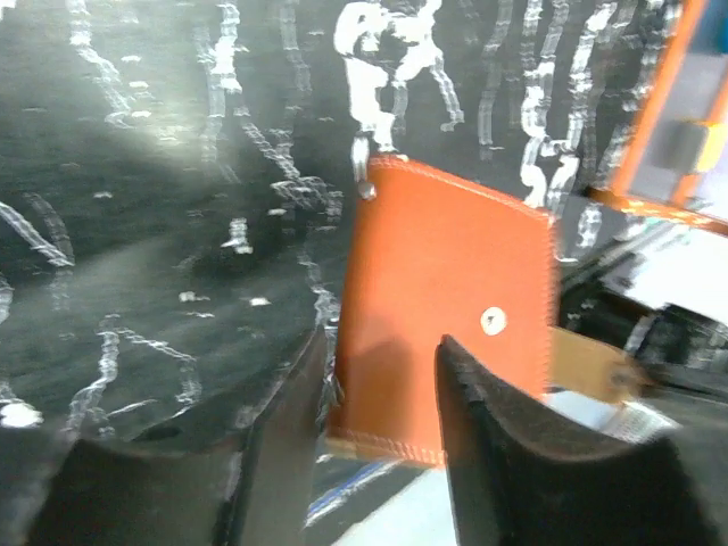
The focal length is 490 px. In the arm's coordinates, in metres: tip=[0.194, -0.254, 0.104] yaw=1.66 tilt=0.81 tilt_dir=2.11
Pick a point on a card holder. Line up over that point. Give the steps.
Card holder: pixel (451, 272)
Going straight down, the gripper lands at: (373, 334)
Offset right in the picture ≈ 0.035 m
Offset up in the picture ≈ 0.008 m
Picture right, in the arm's axes = (cos(yaw), sin(yaw)) = (cos(1.66), sin(1.66)) = (-0.089, 0.996)
Picture up, in the arm's axes = (-sin(yaw), cos(yaw)) = (-0.996, -0.089)
Move = offset right × picture right + offset up × picture up = 0.035 × (-0.089, 0.996) + 0.008 × (-0.996, -0.089) = (-0.011, 0.034) m
Target = tip + move = (0.194, -0.254) + (-0.011, 0.034) = (0.183, -0.220) m
Length of the move = √((-0.011)² + 0.034²) = 0.036 m
Lined up before the move (within 0.02 m)? 0.036 ≥ 0.02, so no
